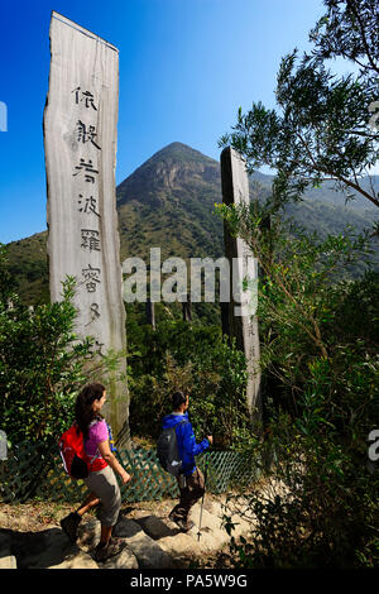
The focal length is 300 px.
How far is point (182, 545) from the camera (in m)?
2.67
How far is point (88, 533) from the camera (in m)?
2.41
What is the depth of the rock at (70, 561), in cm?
197.5
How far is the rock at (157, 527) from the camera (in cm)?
281.4
